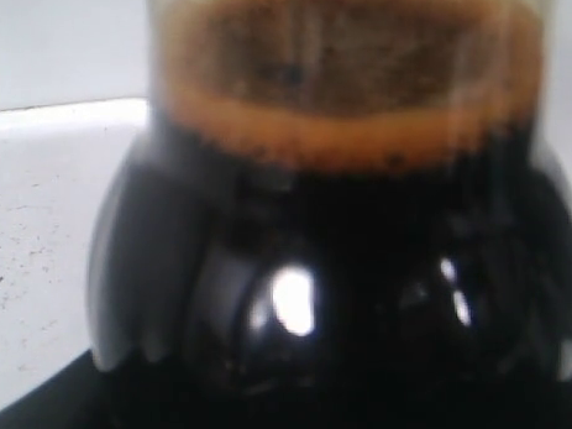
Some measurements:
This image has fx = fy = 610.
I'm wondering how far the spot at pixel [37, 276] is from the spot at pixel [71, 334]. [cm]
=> The distance is about 4.2 centimeters.
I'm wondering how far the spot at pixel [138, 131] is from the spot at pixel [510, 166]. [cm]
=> The distance is about 22.1 centimeters.
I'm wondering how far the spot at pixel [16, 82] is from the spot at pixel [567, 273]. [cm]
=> The distance is about 37.0 centimeters.
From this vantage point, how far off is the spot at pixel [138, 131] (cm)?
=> Estimated at 37.3 centimeters.
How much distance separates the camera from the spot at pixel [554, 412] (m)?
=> 0.085 meters or so.
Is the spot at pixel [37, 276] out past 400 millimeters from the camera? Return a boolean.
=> False
